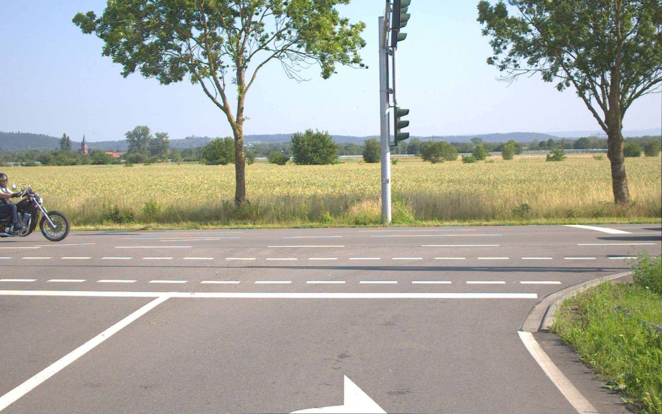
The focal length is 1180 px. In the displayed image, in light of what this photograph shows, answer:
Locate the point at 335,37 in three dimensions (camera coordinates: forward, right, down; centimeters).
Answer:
(4144, 24, -577)

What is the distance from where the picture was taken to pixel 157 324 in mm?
11456

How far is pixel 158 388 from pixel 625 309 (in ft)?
18.1

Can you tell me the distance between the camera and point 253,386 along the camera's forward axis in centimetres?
825

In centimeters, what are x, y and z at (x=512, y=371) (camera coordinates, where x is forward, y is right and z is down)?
(908, 141, 128)

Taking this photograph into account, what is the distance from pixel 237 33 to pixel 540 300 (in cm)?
3118

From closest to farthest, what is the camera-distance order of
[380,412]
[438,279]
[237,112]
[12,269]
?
1. [380,412]
2. [438,279]
3. [12,269]
4. [237,112]

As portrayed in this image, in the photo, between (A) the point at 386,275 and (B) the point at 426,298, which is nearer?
(B) the point at 426,298

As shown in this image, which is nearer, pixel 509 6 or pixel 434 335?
pixel 434 335

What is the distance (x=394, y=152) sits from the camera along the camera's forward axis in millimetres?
35084

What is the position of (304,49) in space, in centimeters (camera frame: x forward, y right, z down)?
(4434, -90, -572)

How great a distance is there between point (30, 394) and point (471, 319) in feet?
17.1

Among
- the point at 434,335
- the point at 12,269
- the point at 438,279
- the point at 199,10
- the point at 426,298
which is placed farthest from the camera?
the point at 199,10

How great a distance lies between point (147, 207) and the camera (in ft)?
145

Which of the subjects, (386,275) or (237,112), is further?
(237,112)

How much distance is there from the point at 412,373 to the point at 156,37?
1381 inches

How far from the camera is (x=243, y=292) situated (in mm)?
14438

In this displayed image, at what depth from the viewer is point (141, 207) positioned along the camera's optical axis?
43.5 metres

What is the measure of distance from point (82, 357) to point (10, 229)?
17.6 meters

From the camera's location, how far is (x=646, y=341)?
31.4ft

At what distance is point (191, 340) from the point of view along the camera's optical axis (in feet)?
34.3

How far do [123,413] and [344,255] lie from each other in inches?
514

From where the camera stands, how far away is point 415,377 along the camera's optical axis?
8.72 metres
